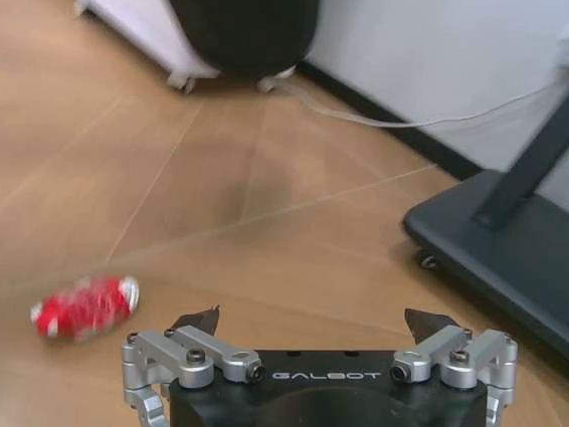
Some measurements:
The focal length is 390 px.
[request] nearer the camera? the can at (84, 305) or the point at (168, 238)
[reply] can at (84, 305)
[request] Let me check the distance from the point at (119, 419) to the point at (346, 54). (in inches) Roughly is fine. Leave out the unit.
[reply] 40
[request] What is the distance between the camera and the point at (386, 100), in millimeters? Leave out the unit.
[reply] 1037
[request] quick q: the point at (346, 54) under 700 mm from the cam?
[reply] no
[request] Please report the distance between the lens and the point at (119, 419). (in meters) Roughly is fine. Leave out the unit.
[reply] 0.34
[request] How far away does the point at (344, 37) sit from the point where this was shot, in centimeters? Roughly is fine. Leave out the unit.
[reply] 108
